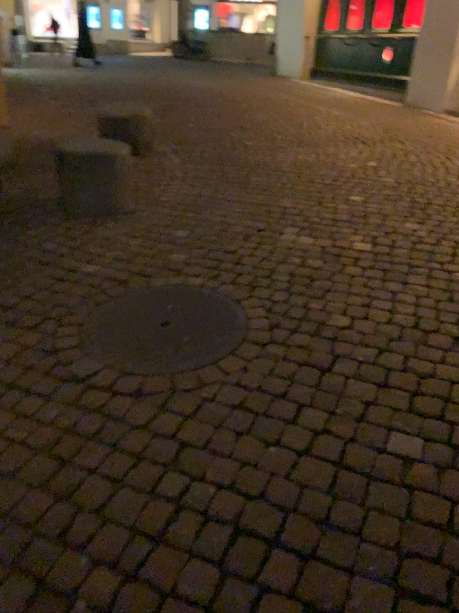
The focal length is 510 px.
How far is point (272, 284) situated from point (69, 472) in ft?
4.60

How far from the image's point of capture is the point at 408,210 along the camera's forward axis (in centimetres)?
360

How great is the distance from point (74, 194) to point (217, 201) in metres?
1.01

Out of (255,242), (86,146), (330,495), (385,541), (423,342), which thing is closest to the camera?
(385,541)

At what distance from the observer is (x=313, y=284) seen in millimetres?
2607

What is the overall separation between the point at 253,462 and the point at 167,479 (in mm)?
266

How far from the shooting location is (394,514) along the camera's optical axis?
1400mm

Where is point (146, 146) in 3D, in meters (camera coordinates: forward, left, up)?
(4.95, 0.80, 1.48)

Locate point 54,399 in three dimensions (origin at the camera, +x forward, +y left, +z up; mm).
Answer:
(1845, 624, -359)

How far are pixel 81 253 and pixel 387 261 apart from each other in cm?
173

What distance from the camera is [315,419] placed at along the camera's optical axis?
1.74 metres

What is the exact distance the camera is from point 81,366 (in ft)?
6.61

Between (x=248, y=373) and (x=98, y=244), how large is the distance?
1.52 metres

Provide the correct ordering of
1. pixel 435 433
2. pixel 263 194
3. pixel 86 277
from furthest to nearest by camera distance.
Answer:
pixel 263 194
pixel 86 277
pixel 435 433

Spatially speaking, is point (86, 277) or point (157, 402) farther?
point (86, 277)

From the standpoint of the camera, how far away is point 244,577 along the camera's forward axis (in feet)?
4.11

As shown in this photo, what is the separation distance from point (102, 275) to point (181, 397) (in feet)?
3.59

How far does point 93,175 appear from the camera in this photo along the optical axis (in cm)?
342

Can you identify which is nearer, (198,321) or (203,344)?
(203,344)

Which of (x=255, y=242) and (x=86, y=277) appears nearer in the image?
(x=86, y=277)

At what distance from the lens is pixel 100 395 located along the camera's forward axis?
1.87m

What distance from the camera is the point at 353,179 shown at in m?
4.22

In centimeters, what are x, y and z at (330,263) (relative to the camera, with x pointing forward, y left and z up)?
(284, -56, 20)
